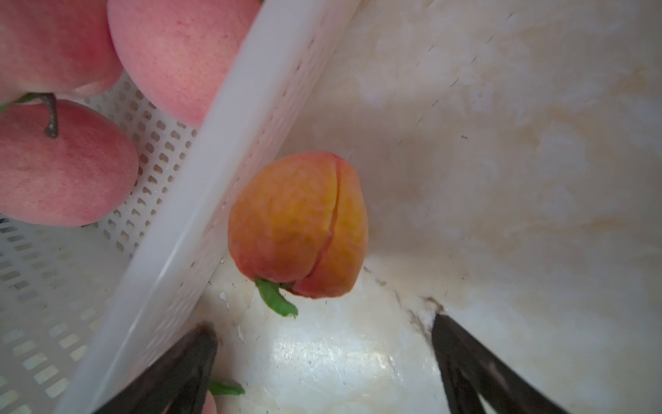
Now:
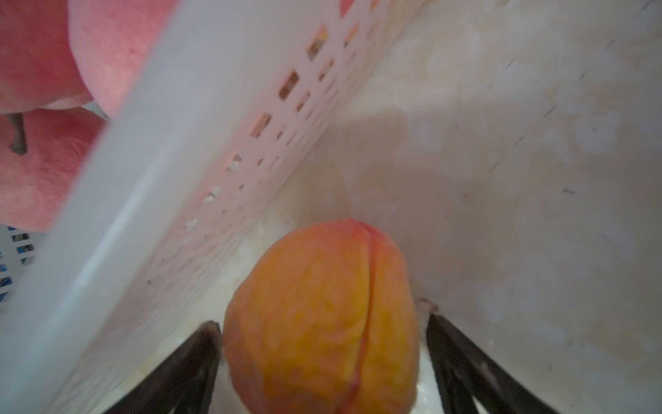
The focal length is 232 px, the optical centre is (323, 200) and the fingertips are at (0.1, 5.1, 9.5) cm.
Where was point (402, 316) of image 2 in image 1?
[357, 202]
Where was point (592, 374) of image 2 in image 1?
[474, 256]
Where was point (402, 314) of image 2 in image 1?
[357, 201]
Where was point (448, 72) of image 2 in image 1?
[390, 52]
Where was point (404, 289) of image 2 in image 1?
[358, 189]
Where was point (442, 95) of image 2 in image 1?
[385, 69]
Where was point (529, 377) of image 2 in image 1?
[438, 263]
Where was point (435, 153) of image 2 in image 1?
[380, 110]
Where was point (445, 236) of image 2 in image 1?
[386, 171]
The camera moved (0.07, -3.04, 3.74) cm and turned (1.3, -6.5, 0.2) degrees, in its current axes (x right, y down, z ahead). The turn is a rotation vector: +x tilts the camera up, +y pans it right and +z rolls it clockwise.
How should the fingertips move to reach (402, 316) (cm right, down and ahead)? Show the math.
Same point in image 1: (357, 202)
Lens distortion: small
With the camera's turn undone = (357, 202) rotated by (-1.3, 6.5, -0.2) degrees = (384, 207)
Shift in y = 207 - 316 = -109 px
Pixels from centre = 207 - 200 = 7 px
Depth = (focal length × move down - pixels from centre × move ahead) / shift = (232 × (-3.04) - 7 × 3.74) / (-109) = (-705.28 - 26.18) / (-109) = -731.46 / (-109) = 6.7 cm
Right of the camera ≈ 2.3 cm
Down from the camera ≈ 3.1 cm
From the fingertips = (right, down, depth) - fingertips = (2.3, 3.1, 6.7) - (0.1, 5.1, 9.5) = (2.2, -2.0, -2.8) cm
Would the fingertips close on that exact spot? no
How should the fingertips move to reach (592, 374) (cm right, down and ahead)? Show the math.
Same point in image 1: (474, 256)
Lens distortion: small
With the camera's turn undone = (474, 256) rotated by (-1.3, 6.5, -0.2) degrees = (516, 266)
Shift in y = 266 - 374 = -108 px
Pixels from centre = 266 - 200 = 66 px
Depth = (focal length × move down - pixels from centre × move ahead) / shift = (232 × (-3.04) - 66 × 3.74) / (-108) = (-705.28 - 246.84) / (-108) = -952.12 / (-108) = 8.8 cm
Right of the camera ≈ 10.2 cm
Down from the camera ≈ 6.2 cm
From the fingertips = (right, down, depth) - fingertips = (10.2, 6.2, 8.8) - (0.1, 5.1, 9.5) = (10.1, 1.1, -0.7) cm
Would the fingertips close on that exact spot? no
